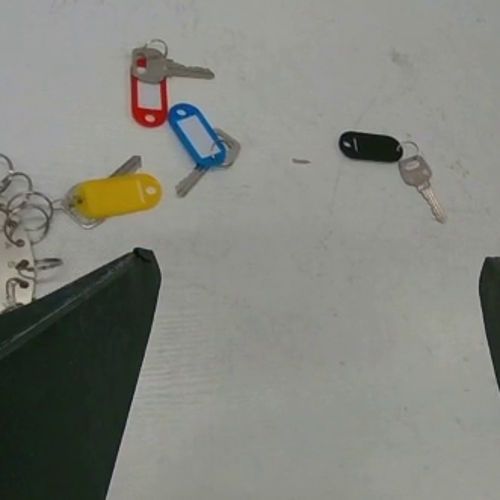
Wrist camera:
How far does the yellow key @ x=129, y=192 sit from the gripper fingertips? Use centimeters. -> The fingertips are 22.4 cm from the yellow key @ x=129, y=192.
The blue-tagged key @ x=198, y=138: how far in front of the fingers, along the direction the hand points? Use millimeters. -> The blue-tagged key @ x=198, y=138 is 180 mm ahead.
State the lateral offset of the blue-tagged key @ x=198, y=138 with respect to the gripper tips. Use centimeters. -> 8.2 cm to the left or so.
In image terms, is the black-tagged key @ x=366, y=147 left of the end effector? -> No.
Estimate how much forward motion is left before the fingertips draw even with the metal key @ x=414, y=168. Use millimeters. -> The metal key @ x=414, y=168: 207 mm.
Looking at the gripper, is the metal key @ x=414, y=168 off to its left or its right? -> Should be right.
